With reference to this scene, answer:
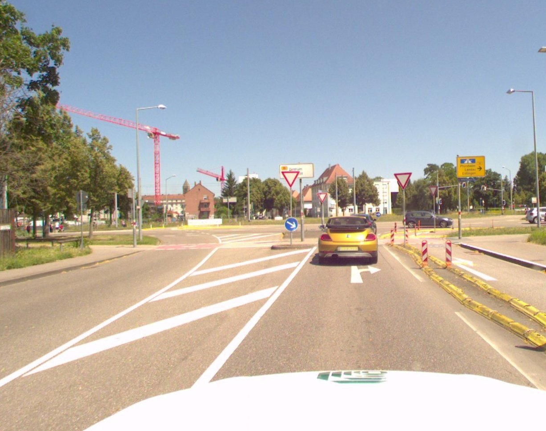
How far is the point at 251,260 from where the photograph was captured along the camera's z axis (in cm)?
1490

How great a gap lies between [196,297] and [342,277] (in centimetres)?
354

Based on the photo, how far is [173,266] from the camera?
49.4 ft

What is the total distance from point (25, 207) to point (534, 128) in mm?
43202

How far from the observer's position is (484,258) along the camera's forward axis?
512 inches

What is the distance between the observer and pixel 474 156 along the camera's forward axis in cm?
2141

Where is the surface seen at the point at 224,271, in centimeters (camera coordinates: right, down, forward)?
(-123, 155, 1253)

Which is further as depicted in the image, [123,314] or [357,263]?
[357,263]

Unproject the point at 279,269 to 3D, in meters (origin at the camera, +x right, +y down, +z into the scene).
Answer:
(0.29, 1.46, 11.88)

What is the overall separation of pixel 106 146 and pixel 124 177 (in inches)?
109

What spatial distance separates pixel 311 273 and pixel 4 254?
39.4 feet

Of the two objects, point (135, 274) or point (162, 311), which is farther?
point (135, 274)

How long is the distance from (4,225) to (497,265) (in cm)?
1692

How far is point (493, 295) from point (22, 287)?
454 inches

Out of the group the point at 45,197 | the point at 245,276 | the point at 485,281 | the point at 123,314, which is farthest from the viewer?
the point at 45,197

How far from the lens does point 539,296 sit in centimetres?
698

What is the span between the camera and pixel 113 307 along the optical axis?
835 centimetres

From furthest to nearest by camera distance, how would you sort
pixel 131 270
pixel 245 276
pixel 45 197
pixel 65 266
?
pixel 45 197
pixel 65 266
pixel 131 270
pixel 245 276

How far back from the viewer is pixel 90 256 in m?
21.0

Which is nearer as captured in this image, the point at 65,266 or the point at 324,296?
the point at 324,296

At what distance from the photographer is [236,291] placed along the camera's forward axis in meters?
8.91

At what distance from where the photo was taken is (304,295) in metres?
8.13

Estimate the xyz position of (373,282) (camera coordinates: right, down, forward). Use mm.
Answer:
(2225, 1440, 9133)
